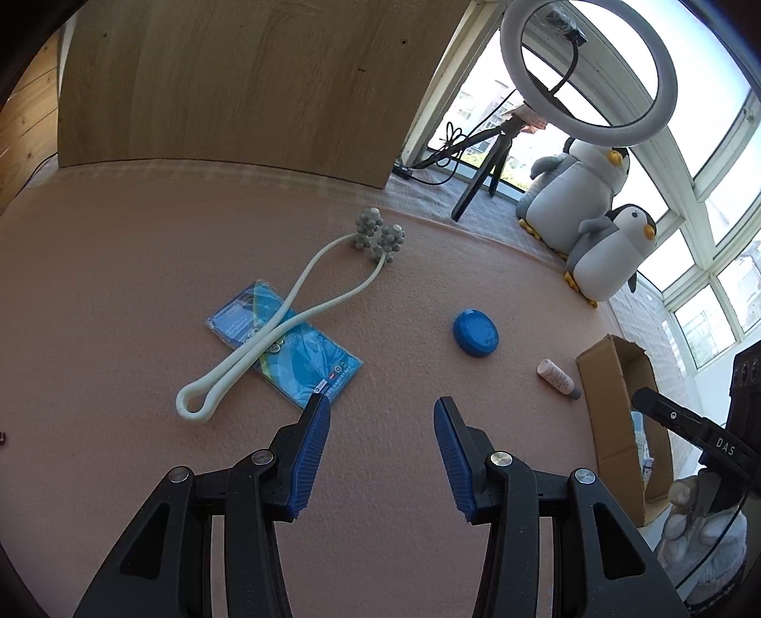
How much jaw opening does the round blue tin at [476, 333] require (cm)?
5.1 cm
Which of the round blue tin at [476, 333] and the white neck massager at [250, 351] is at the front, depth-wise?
the white neck massager
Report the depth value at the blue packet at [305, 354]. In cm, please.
20.7 cm
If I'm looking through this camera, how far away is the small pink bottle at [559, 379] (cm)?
28.6 cm
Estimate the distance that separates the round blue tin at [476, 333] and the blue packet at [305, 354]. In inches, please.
6.4 in
